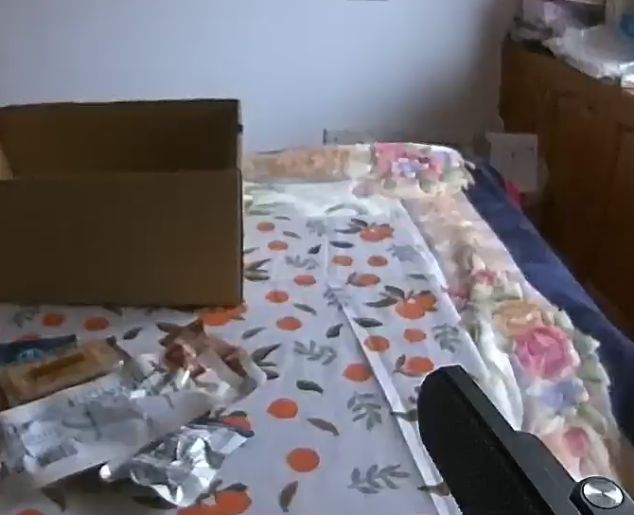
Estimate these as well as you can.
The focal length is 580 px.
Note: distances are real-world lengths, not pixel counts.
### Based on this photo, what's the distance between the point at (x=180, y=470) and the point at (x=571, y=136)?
Approximately 1856 millimeters.

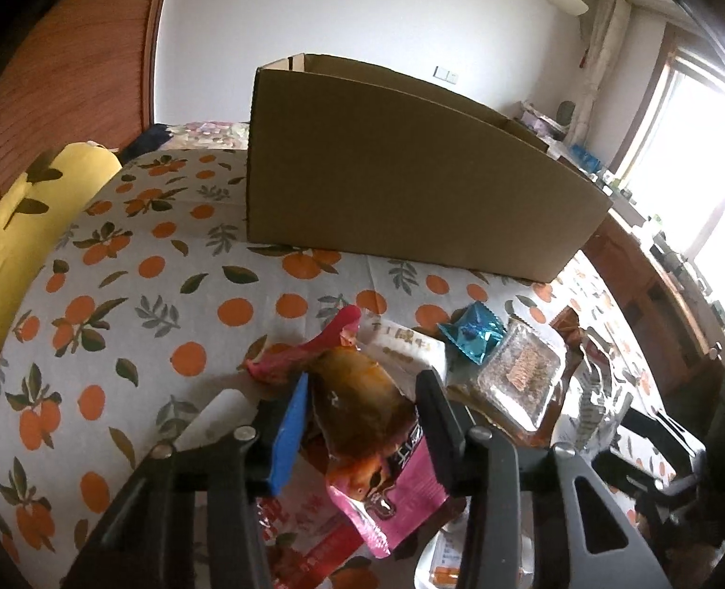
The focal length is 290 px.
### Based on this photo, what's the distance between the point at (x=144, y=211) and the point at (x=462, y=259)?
Approximately 275 millimeters.

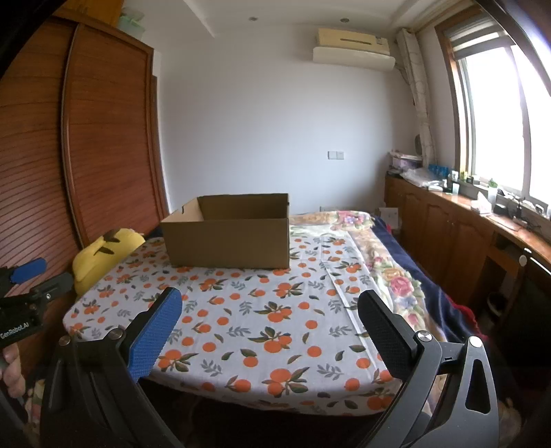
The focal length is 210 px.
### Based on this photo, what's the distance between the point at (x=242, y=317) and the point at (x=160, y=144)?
Approximately 2437 millimeters.

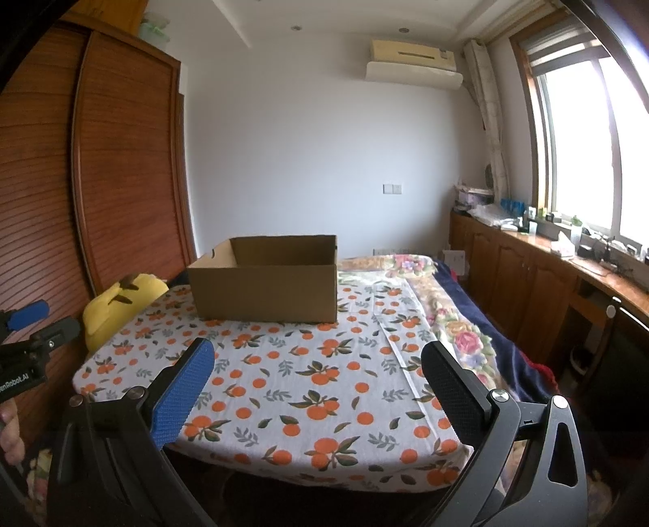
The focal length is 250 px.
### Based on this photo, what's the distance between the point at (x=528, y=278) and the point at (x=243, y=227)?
Approximately 2322 millimeters.

